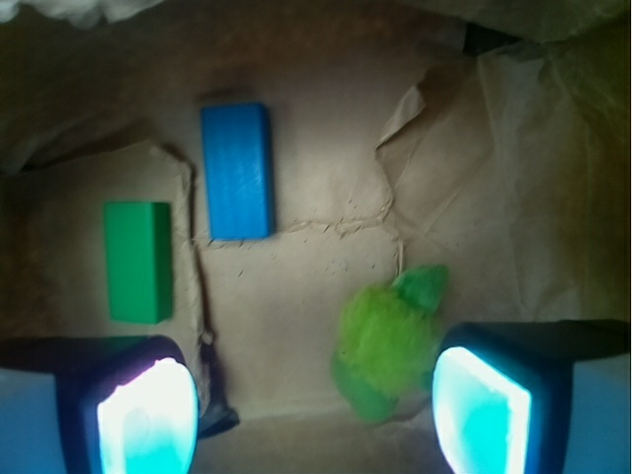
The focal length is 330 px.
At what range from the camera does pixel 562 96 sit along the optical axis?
0.116 m

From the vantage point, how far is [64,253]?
0.182 meters

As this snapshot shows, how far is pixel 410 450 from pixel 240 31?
213 mm

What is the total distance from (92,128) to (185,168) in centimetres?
5.6

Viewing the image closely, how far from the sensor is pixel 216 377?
17.7cm

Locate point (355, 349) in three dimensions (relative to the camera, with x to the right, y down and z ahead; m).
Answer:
(0.023, 0.044, 0.131)

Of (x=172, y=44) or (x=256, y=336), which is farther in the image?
(x=256, y=336)

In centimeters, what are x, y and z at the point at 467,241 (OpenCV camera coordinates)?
(8.0, 0.0, 15.4)

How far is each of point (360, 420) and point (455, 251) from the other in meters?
0.098

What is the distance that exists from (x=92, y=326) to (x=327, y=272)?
0.459ft

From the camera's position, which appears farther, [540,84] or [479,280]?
[479,280]

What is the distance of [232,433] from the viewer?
17.5 centimetres

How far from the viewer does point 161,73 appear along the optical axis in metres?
0.147

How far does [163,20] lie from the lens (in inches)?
4.54

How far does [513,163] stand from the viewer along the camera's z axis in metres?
0.139

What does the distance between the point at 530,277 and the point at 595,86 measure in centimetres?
9.0

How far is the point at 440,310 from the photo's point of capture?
157 millimetres

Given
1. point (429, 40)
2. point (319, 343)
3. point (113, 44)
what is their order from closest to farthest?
1. point (113, 44)
2. point (429, 40)
3. point (319, 343)

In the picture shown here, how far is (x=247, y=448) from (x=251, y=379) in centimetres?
3.9

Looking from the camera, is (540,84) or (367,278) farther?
(367,278)

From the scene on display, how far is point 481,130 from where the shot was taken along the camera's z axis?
5.57 inches

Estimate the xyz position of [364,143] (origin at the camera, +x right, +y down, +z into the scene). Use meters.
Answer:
(0.031, -0.047, 0.156)

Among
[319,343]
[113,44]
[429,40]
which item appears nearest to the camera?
[113,44]
